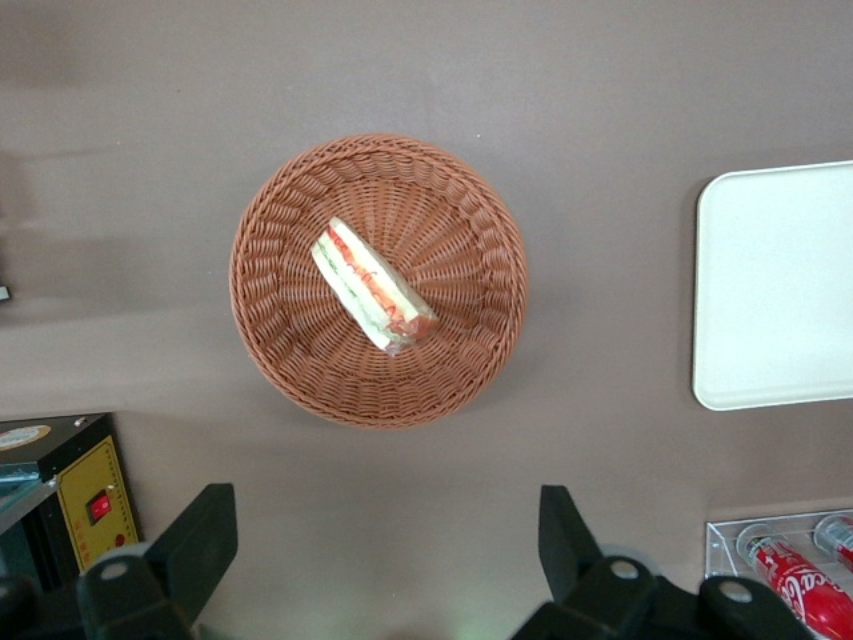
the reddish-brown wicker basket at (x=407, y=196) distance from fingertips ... 40.8 cm
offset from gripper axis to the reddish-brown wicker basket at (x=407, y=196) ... 0.9 cm left; 12.2 cm up
